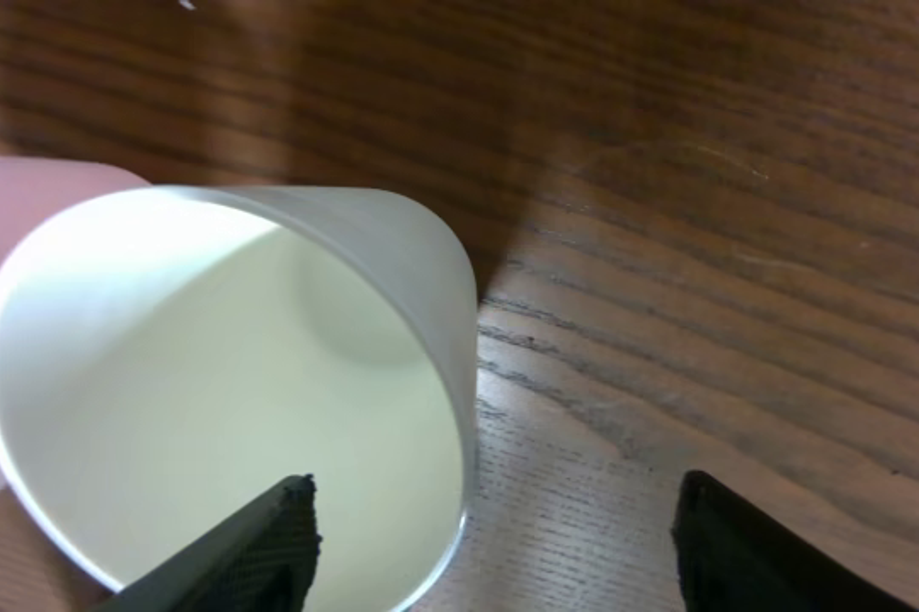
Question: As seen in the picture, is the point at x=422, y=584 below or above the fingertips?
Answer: Below

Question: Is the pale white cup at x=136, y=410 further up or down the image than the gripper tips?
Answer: Up

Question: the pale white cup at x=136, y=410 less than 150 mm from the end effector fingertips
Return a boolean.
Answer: True

